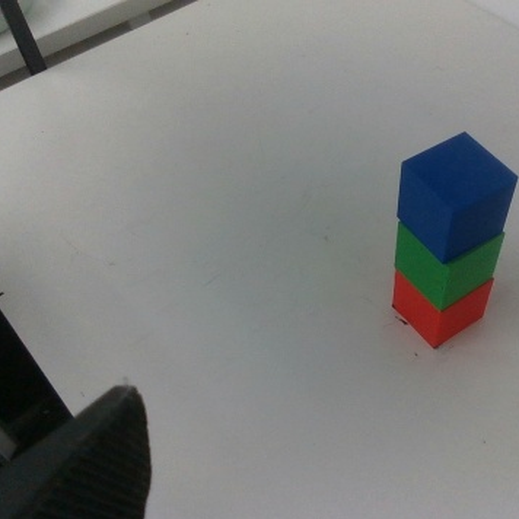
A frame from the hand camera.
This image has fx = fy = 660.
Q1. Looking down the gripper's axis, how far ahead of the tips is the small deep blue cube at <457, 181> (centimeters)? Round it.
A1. Roughly 28 cm.

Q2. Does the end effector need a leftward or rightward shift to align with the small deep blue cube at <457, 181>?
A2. Right, judging by the image.

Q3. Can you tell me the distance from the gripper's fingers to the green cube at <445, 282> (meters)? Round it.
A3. Around 0.32 m, I'd say.

